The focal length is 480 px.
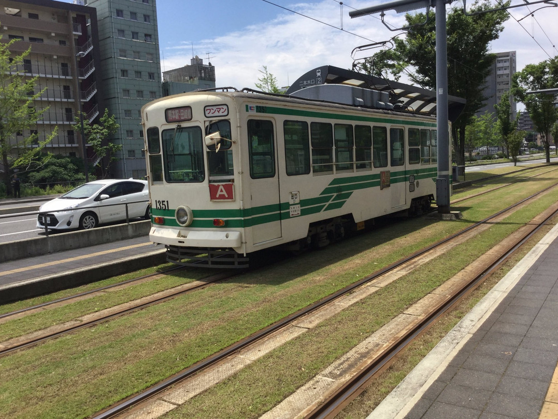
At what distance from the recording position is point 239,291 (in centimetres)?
793

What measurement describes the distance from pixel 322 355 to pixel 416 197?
11.2m

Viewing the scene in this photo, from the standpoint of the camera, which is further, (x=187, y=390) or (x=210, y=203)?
(x=210, y=203)

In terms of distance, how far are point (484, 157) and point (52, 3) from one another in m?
63.3

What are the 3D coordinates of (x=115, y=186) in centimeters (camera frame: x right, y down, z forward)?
(-540, -75, 1597)

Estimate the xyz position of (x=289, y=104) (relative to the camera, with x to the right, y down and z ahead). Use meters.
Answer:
(0.21, -2.06, 9.46)

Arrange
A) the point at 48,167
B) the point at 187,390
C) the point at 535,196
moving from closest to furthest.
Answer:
the point at 187,390 → the point at 535,196 → the point at 48,167

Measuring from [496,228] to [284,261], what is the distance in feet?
20.0

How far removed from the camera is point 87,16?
175 ft

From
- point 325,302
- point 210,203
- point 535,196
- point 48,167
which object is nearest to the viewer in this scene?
point 325,302

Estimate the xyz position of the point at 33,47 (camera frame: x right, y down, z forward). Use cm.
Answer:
(-2473, -1625, 4864)

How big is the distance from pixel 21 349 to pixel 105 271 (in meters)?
3.46

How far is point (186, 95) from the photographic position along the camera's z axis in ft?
29.4

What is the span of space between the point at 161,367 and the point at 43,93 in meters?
51.8

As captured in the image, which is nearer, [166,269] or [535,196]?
[166,269]

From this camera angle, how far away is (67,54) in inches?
2032

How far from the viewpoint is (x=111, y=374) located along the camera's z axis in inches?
195

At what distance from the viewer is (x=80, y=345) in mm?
5763

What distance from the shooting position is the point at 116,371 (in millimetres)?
5009

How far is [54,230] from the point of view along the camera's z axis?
14550mm

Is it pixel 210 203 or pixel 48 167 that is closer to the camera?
pixel 210 203

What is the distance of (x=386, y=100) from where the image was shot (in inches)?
557

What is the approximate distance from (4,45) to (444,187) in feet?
107
